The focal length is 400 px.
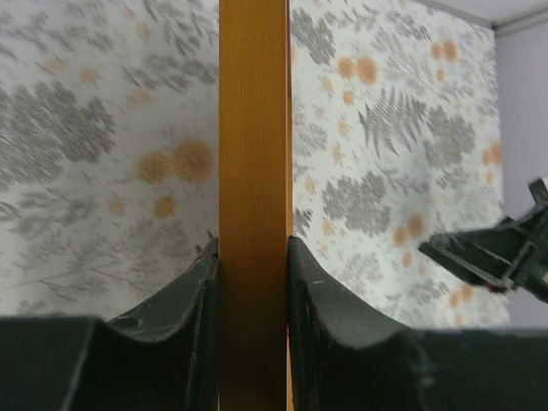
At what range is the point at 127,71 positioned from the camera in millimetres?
355

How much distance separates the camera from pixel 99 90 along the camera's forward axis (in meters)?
0.34

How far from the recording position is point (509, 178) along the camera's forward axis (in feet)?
2.56

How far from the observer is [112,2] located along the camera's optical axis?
1.139ft

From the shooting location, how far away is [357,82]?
0.53m

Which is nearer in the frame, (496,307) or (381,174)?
(381,174)

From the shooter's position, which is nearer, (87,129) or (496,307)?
(87,129)

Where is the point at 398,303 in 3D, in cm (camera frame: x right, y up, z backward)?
(17.8, -14.0, -57.6)

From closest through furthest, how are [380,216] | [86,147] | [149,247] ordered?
1. [86,147]
2. [149,247]
3. [380,216]

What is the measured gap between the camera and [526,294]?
0.76 m

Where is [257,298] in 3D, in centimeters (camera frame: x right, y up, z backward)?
(-0.5, -2.9, -12.3)

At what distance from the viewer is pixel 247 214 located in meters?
0.12

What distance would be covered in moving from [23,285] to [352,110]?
418mm

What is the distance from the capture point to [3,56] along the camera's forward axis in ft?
0.98

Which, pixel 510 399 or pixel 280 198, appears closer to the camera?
pixel 510 399

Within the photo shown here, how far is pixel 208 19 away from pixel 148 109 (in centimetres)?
11.9

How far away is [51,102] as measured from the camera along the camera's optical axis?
0.32m

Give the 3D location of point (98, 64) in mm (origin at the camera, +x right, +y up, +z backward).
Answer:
(-156, 125, -341)

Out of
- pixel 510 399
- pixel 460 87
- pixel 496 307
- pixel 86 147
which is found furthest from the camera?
pixel 496 307

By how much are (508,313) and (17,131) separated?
84.3 cm

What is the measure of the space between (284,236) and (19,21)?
1.048 ft

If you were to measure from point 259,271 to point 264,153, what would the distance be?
36 mm

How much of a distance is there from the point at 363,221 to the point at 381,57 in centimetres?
23.5
